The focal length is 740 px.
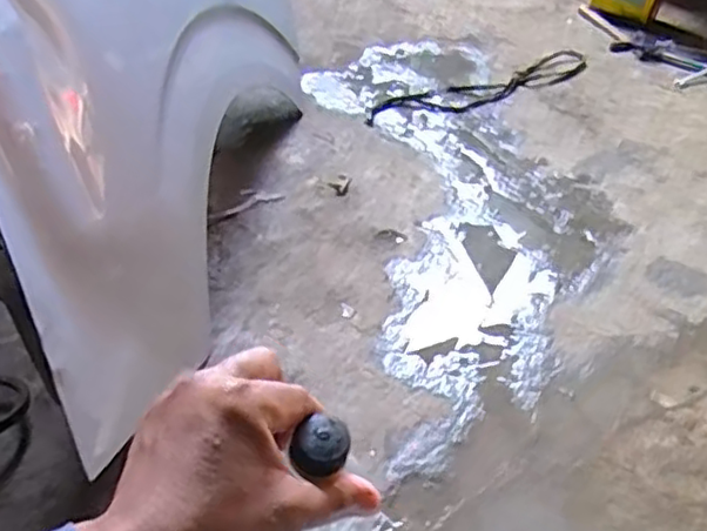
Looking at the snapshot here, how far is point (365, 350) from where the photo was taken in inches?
42.95

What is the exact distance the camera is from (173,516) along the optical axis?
316 mm

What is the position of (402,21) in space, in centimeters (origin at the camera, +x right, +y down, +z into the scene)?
(13.3, -66.6, 202.4)

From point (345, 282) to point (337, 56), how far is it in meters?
0.843

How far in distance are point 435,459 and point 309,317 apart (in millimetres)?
305

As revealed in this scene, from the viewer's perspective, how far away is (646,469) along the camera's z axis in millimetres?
948

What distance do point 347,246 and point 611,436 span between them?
0.526 metres

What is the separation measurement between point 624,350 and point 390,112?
30.47 inches

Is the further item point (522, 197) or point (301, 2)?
point (301, 2)

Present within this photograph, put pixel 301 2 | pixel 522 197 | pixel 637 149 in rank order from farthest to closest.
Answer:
pixel 301 2, pixel 637 149, pixel 522 197

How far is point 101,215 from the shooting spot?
920 millimetres

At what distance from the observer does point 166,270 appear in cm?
104.3

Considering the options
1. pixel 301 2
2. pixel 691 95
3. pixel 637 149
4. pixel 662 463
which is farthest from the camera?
pixel 301 2

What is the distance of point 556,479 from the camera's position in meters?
0.943

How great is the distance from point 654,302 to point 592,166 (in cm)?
40.4

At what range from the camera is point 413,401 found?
1.017 meters

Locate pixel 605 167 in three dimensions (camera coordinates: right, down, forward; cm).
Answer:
(50.6, -19.7, 148.8)

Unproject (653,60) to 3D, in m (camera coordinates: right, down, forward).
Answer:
(0.768, -0.524, 1.894)

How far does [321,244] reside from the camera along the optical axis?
1279 mm

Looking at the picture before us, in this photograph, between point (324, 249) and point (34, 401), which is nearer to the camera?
point (34, 401)

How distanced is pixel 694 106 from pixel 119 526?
170.5 centimetres

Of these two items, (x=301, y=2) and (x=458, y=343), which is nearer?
(x=458, y=343)

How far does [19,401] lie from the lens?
0.970 meters
